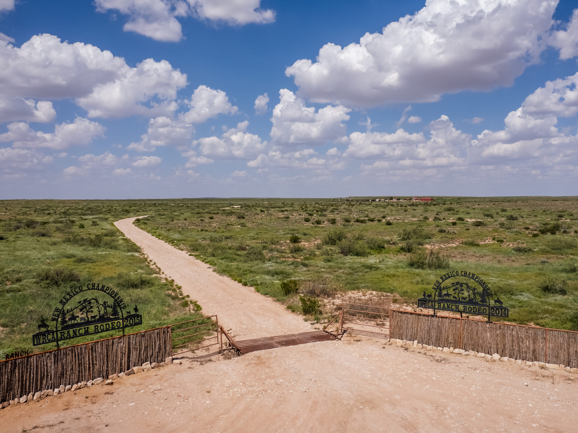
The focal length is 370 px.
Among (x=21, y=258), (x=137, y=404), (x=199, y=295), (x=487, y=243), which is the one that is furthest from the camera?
(x=487, y=243)

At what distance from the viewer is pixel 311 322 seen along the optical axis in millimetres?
17728

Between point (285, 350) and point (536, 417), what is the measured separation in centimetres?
845

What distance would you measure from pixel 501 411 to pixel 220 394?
27.0 feet

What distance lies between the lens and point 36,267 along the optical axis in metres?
28.5

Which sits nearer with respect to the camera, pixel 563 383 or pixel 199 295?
pixel 563 383

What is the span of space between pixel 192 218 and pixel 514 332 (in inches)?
2701

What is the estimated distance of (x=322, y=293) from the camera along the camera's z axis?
21855 millimetres

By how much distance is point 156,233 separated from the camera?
51.4 m

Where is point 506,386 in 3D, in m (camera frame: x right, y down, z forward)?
(6.94, 5.43, 11.41)

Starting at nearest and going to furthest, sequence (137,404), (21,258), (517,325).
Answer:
(137,404) < (517,325) < (21,258)

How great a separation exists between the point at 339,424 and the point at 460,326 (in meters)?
6.82

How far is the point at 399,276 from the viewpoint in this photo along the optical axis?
83.9 feet

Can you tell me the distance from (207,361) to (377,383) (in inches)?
243

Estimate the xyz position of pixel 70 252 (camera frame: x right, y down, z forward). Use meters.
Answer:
(-19.72, 3.33, 34.79)

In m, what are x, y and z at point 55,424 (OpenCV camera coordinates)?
(-6.16, 5.52, 10.17)

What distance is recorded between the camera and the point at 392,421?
32.6 feet

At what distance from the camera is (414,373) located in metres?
12.5

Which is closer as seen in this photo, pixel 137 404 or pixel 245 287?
pixel 137 404

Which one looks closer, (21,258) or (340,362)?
(340,362)

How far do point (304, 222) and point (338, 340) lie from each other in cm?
5081

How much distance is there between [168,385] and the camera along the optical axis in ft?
40.1

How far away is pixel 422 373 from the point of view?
12474 millimetres
